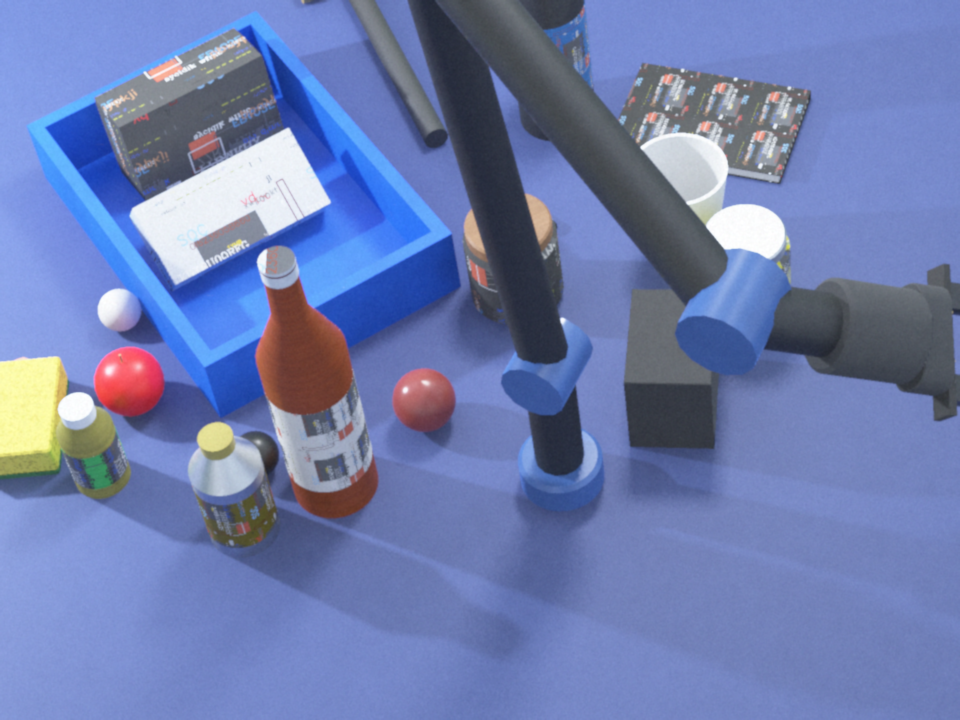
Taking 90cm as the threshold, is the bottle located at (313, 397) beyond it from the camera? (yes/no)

yes

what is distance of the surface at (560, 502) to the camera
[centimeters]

~201cm

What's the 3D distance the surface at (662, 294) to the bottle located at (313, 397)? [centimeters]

~34cm

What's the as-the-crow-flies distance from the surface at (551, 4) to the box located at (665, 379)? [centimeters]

~40cm

